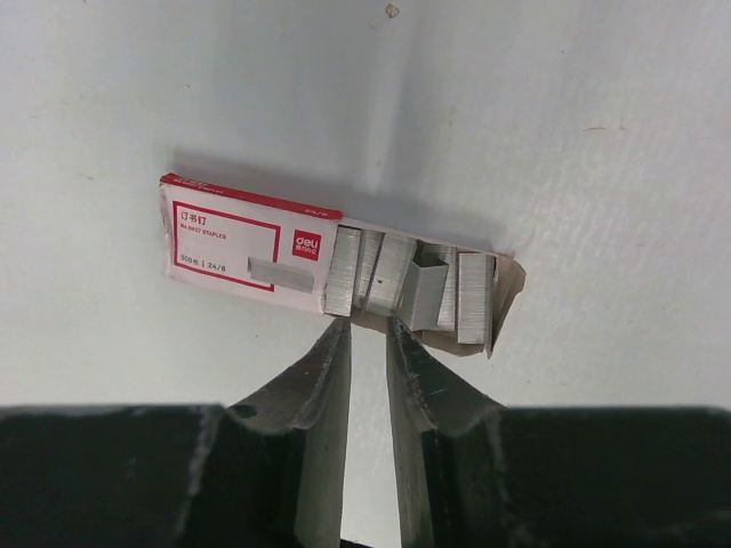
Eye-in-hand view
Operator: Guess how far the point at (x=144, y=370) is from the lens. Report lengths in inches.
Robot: 8.5
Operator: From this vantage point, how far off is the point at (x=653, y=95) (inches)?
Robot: 5.3
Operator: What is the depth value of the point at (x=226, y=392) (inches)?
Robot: 8.3
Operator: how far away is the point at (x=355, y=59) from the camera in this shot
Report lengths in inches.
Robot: 5.7
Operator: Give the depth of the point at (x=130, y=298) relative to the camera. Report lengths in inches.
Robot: 7.8
